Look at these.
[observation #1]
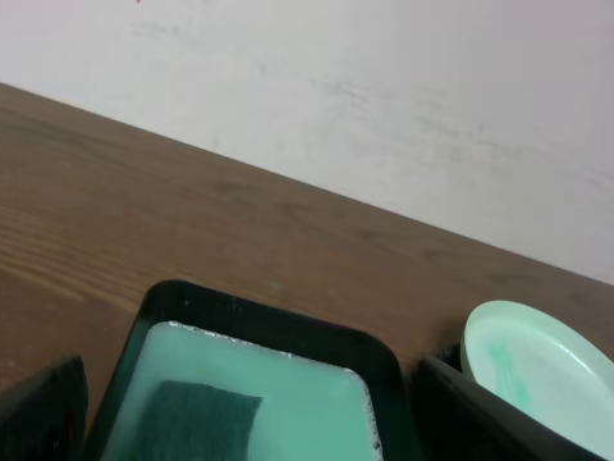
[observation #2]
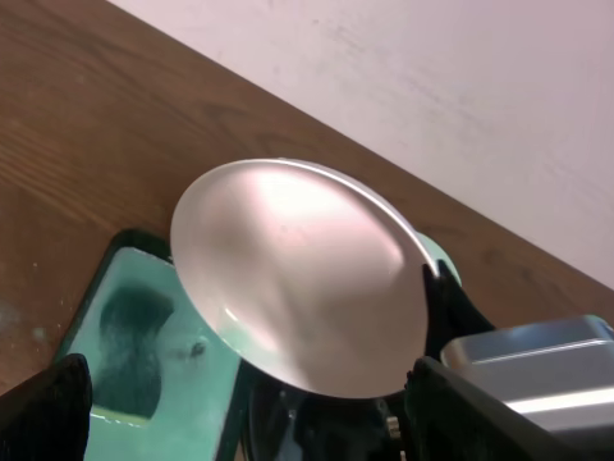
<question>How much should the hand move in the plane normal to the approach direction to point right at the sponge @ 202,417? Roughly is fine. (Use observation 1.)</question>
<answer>Left: 3cm / down: 14cm.</answer>
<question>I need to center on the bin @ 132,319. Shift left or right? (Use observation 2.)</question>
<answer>Left.</answer>
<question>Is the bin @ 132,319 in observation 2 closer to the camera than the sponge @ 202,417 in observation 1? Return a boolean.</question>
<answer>False</answer>
